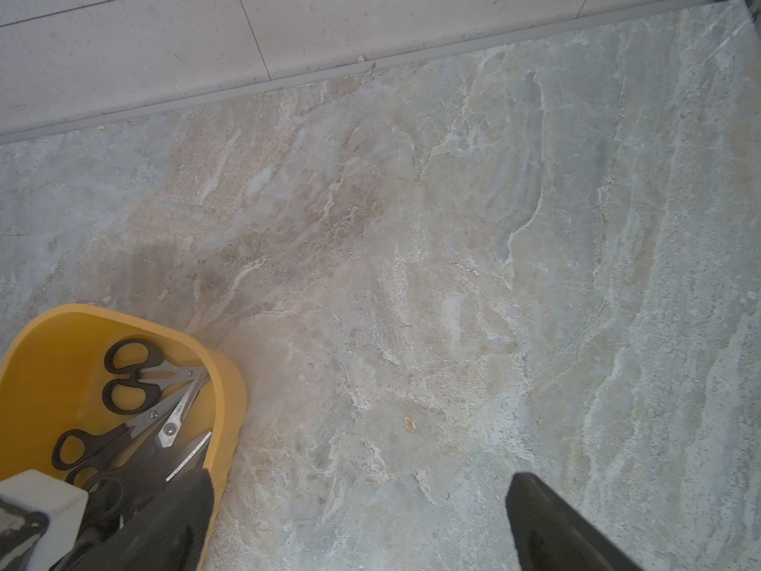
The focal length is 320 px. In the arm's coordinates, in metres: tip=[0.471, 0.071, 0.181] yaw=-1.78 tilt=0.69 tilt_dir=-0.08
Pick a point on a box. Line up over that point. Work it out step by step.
Box: at (39, 370)
Where the gripper would land: (383, 416)
Gap right in the picture ≈ -0.256 m
Gap up in the picture ≈ 0.030 m
Picture right, in the arm's axes = (cos(yaw), sin(yaw)) = (cos(-1.78), sin(-1.78)) = (-0.208, -0.978)
Picture up, in the arm's axes = (-sin(yaw), cos(yaw)) = (0.978, -0.208)
Move = gap right × picture right + gap up × picture up = -0.256 × (-0.208, -0.978) + 0.030 × (0.978, -0.208) = (0.083, 0.244) m
Target = tip + move = (0.471, 0.071) + (0.083, 0.244) = (0.554, 0.315) m
Length of the move = √(0.083² + 0.244²) = 0.258 m
Lined up already (within 0.02 m)? 0.258 ≥ 0.02, so no
